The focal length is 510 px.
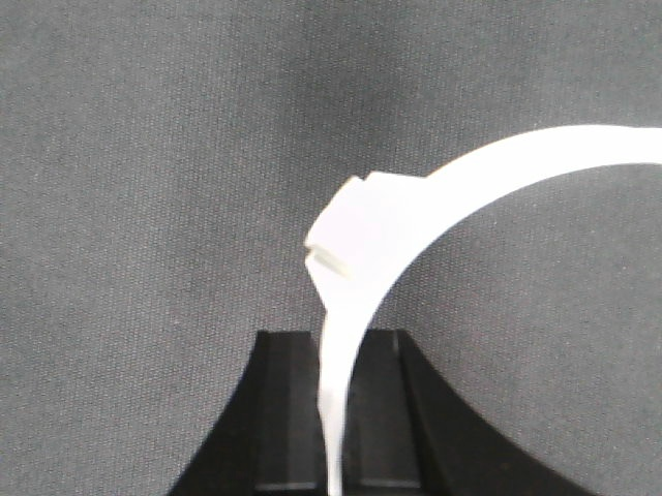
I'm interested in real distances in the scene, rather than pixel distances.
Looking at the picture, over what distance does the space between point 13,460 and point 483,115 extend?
0.922 feet

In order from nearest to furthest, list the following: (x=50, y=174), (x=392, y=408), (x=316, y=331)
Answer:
(x=392, y=408) < (x=50, y=174) < (x=316, y=331)

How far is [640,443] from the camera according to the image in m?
0.257

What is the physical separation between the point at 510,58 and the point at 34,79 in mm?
226

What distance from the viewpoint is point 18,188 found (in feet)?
0.796

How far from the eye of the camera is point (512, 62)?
0.249 metres

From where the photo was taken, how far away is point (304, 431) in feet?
0.283

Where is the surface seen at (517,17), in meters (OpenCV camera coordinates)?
(0.091, -0.104, 0.250)

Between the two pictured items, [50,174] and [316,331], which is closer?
[50,174]

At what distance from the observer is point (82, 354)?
0.248 metres

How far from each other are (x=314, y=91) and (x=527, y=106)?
0.337 ft

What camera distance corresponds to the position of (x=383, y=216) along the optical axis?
0.100 m

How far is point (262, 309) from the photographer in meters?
0.252

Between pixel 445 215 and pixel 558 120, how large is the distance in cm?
18.5

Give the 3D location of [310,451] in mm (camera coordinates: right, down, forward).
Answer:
(-3, 35, 83)

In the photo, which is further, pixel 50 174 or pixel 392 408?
pixel 50 174

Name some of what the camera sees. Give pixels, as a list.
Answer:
- thin band (362, 249)

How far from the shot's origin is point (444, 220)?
9.5 centimetres
